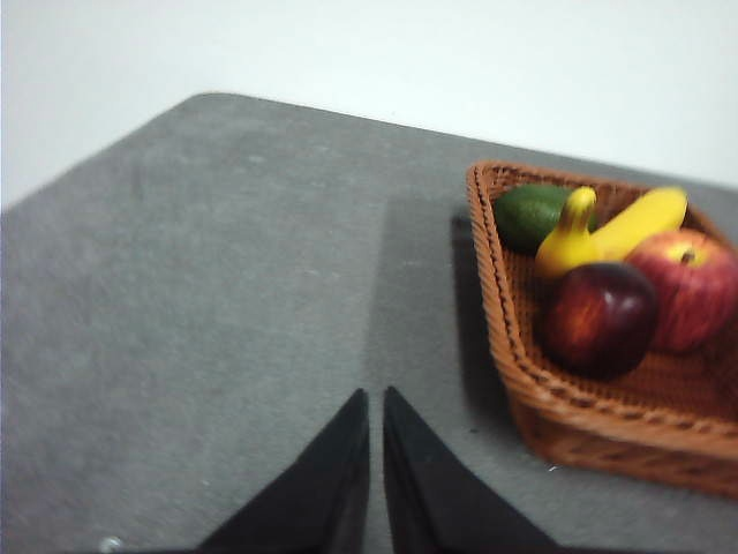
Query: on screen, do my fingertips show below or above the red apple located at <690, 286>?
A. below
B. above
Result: A
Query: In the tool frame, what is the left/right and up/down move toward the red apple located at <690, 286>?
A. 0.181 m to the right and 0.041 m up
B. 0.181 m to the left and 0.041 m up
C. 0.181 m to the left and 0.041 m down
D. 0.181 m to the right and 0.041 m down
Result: D
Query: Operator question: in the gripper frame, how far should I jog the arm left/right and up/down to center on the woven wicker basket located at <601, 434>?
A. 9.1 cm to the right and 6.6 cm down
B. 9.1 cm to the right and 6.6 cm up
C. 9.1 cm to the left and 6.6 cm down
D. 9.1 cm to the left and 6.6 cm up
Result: A
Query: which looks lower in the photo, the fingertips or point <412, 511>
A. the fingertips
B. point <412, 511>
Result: B
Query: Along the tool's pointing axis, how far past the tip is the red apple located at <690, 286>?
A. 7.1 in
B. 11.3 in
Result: A
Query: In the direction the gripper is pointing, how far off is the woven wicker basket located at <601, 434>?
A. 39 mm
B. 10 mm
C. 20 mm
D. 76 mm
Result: D
